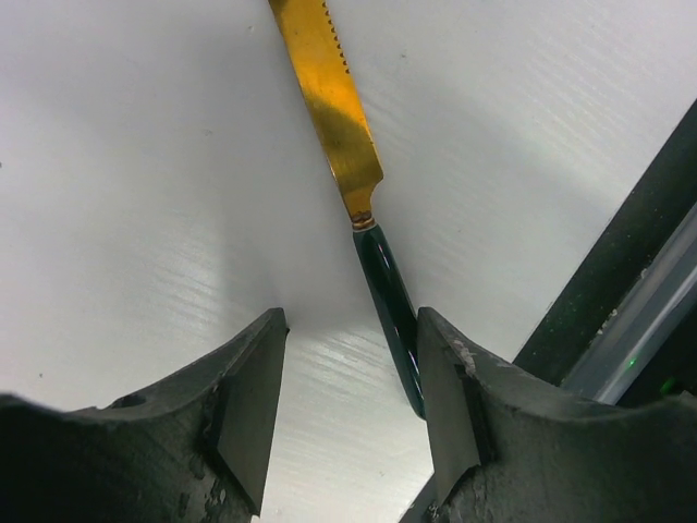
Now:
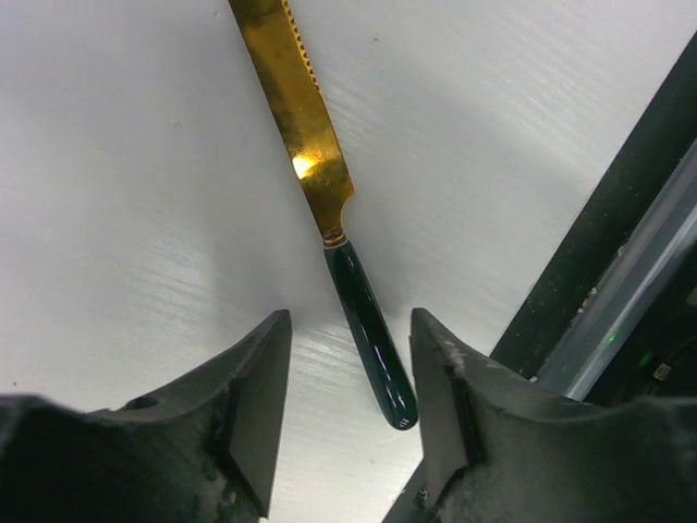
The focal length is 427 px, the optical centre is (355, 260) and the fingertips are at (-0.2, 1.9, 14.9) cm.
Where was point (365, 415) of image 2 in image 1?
[377, 427]
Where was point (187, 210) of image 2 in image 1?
[212, 215]
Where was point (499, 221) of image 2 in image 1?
[520, 237]
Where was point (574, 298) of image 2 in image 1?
[594, 318]
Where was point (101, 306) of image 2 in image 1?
[126, 305]
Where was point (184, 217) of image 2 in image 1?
[209, 221]
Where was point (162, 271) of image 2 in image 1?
[186, 273]
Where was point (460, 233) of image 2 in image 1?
[479, 248]
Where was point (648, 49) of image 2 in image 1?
[678, 71]
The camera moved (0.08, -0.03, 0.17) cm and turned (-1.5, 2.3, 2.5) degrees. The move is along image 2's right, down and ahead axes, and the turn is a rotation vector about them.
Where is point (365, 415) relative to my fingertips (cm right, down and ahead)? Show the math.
In image 1: (377, 427)
Lens distortion: small
Corrected for the turn = (377, 427) rotated by (1.5, -2.3, -2.5) degrees = (367, 413)
Parallax in x = 367 - 365 = 2 px, too small to triangulate
Estimated depth ~ 16.8 cm
Right of the camera = (x - centre x) * depth / focal length = (365 - 355) * 16.8 / 427 = 0.4 cm
Down from the camera = (y - centre y) * depth / focal length = (415 - 260) * 16.8 / 427 = 6.1 cm
Offset = (right, down, depth) - fingertips = (0.4, 6.1, 16.8) - (-0.2, 1.9, 14.9) = (0.6, 4.2, 1.9) cm
Between the fingers? no
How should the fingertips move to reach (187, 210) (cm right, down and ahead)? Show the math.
In image 1: (212, 215)
Lens distortion: small
Corrected for the turn = (212, 215) rotated by (1.5, -2.3, -2.5) degrees = (190, 210)
Parallax in x = 190 - 187 = 3 px, too small to triangulate
Estimated depth ~ 13.0 cm
Right of the camera = (x - centre x) * depth / focal length = (187 - 355) * 13.0 / 427 = -5.1 cm
Down from the camera = (y - centre y) * depth / focal length = (210 - 260) * 13.0 / 427 = -1.5 cm
Offset = (right, down, depth) - fingertips = (-5.1, -1.5, 13.0) - (-0.2, 1.9, 14.9) = (-4.9, -3.4, -1.9) cm
Between the fingers? no
